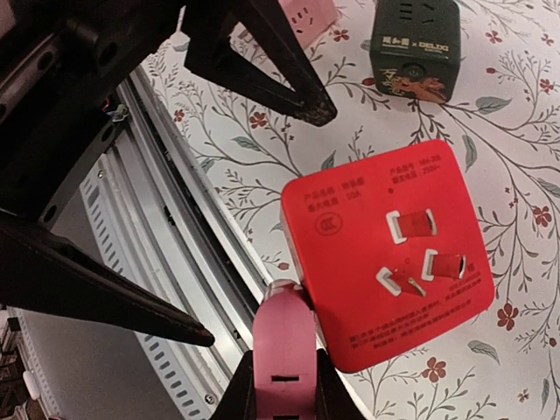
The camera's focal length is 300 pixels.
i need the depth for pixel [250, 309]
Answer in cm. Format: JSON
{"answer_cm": 23.0}

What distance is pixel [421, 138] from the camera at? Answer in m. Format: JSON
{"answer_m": 0.192}

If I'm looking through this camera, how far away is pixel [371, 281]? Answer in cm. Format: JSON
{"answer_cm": 8.0}

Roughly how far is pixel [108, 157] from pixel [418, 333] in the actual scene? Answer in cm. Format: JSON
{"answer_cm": 36.0}

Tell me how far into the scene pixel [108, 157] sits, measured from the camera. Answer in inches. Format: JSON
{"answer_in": 12.5}

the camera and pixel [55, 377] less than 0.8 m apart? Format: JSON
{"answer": true}

